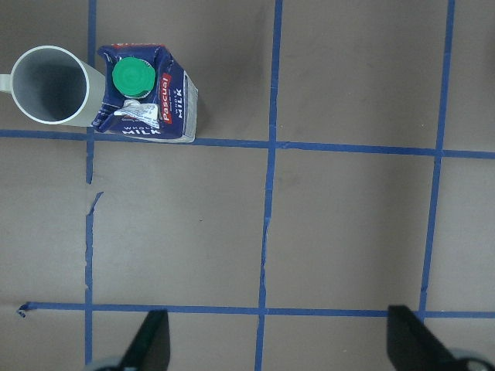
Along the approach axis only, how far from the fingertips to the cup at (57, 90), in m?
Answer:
0.329
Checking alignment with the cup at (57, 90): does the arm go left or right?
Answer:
left
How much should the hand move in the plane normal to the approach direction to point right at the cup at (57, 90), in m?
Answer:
0.265 left, 0.147 up
